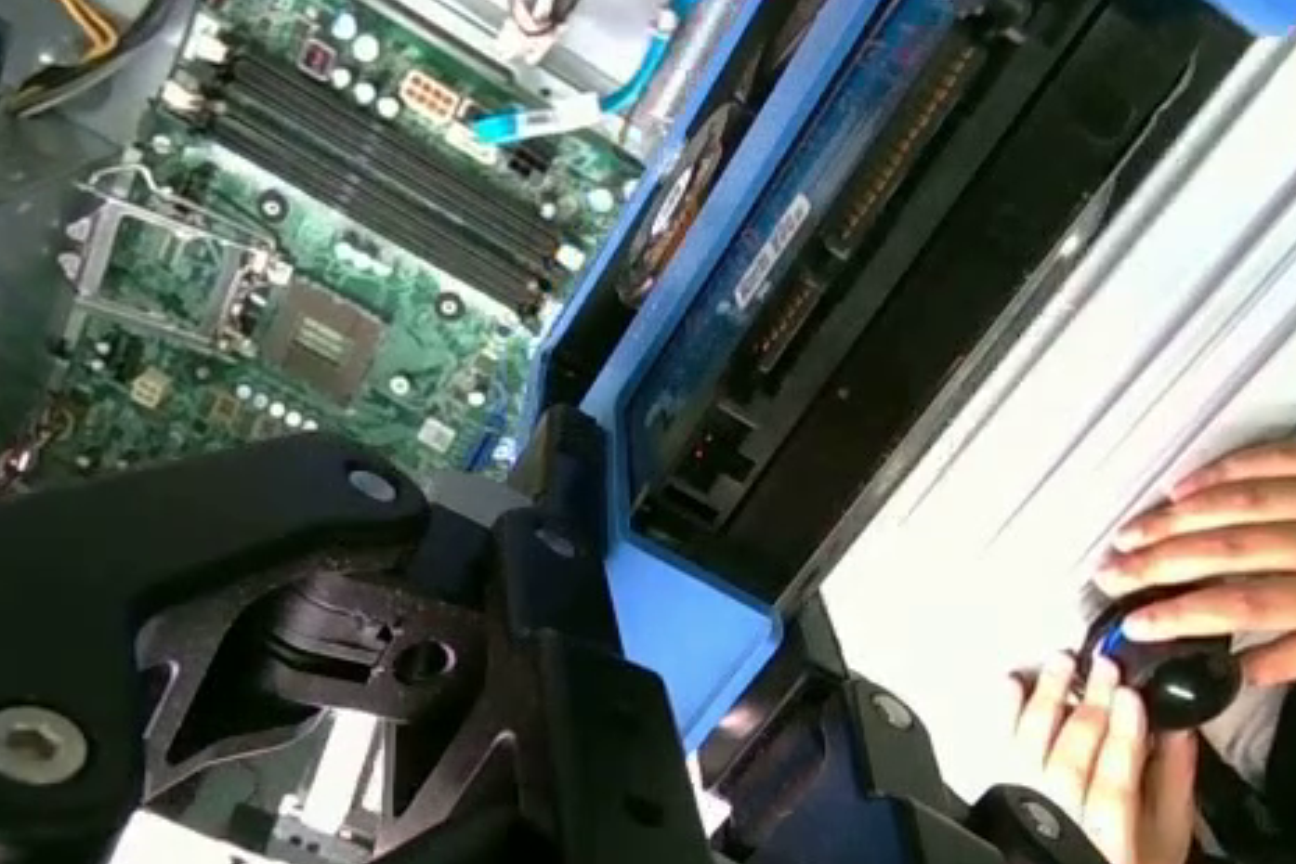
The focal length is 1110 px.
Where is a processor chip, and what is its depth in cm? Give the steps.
Location: (321, 341)
Edges: (273, 317), (368, 364)
Apparent size = sqrt((368 - 273)^2 + (364 - 317)^2) = 106 px
Real size ≈ 4.0 cm
Depth = focal length * real size / apparent size = 1110 * 4.0 / 106 = 41.9 cm
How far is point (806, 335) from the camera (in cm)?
12.9
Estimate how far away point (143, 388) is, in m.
0.440
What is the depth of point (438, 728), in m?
0.112
